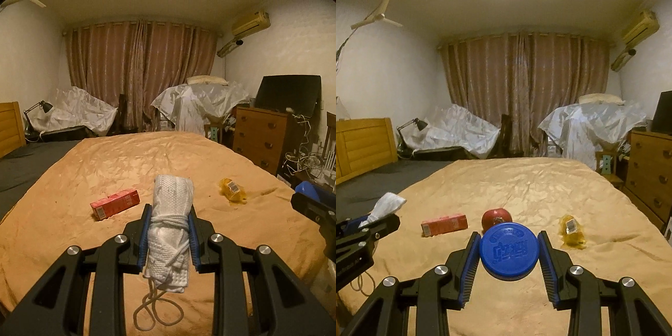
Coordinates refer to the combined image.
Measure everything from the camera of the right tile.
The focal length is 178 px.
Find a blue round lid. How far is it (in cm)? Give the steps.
Position in the image: (508, 250)
Edge pixels: (478, 251), (539, 251)
Span in pixels = 539 − 478 = 61 px
Real span ≈ 3.7 cm
Distance from the camera = focal length × real span ÷ span in pixels = 178 × 3.7 ÷ 61 = 10.8 cm
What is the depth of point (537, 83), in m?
2.245
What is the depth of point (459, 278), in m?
0.073
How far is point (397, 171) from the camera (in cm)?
121.0
